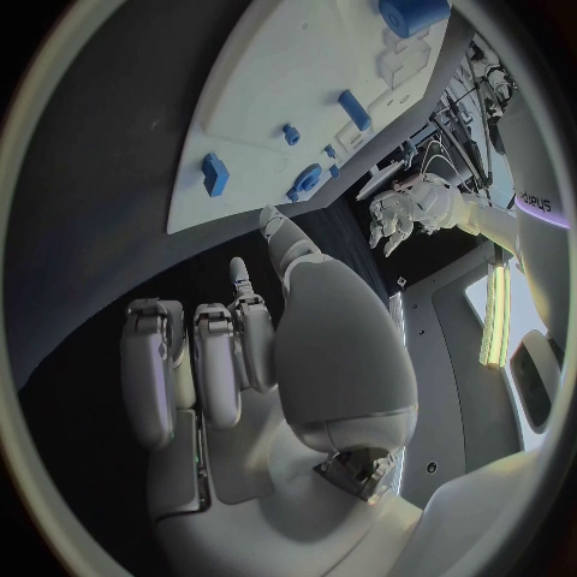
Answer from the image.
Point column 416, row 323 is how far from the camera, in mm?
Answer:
about 1928 mm
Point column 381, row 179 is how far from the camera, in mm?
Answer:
about 1310 mm
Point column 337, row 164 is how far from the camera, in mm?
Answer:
about 324 mm
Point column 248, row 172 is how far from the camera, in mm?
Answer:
about 170 mm
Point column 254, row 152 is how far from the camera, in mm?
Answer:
about 146 mm
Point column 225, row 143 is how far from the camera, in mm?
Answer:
about 113 mm
